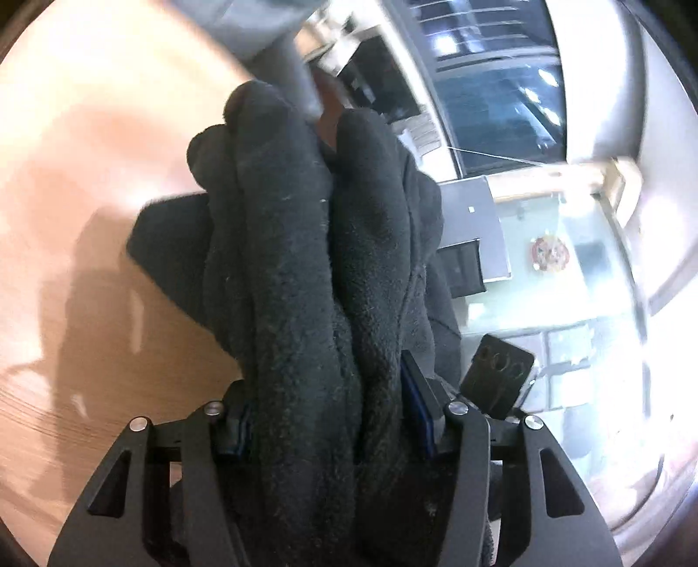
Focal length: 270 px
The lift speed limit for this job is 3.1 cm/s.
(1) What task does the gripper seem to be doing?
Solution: Handling a piece of dark cloth
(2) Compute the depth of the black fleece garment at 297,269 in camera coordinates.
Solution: Approximately 8 cm.
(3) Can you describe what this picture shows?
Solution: A black gripper is at a bunched-up piece of dark, fuzzy fabric over a light wooden surface, with a bright room and glass panes in the background.
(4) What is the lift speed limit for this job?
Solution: The lift speed limit is 3.1 cm/s.
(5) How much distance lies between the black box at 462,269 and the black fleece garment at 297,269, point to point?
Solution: Approximately 152 cm.
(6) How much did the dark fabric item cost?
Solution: The photo can't show what the fabric item cost, so I can't tell.
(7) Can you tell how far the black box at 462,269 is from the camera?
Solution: Approximately 142 cm.
